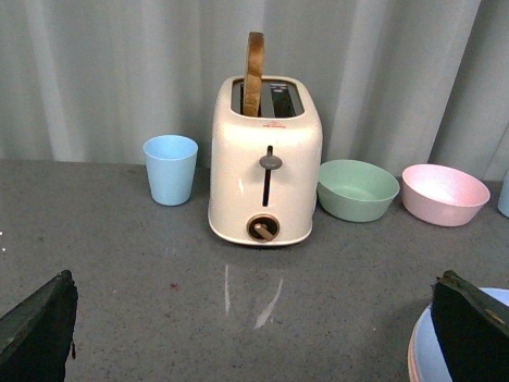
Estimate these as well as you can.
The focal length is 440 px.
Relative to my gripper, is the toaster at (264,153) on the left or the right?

right

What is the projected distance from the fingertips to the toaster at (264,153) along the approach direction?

Approx. 14.2 in.

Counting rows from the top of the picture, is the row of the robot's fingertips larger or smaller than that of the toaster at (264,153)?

Larger.

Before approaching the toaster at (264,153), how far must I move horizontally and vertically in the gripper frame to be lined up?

1.9 in to the right and 5.1 in down.

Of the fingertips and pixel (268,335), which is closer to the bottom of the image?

Pixel (268,335).

